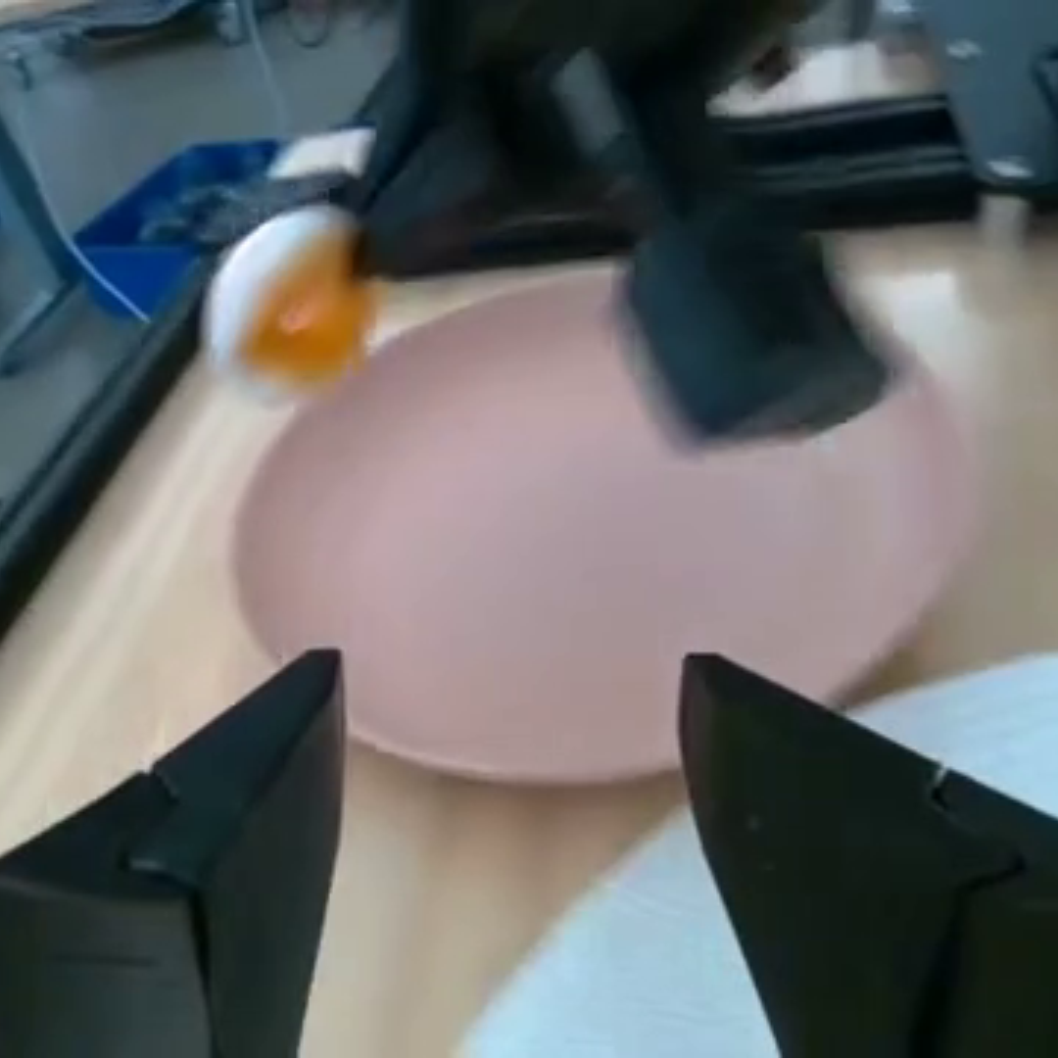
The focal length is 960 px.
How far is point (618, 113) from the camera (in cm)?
16.5
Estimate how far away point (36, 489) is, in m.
0.33
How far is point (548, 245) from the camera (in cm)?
38.1
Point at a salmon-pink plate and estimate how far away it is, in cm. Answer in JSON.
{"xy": [498, 542], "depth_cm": 27.7}
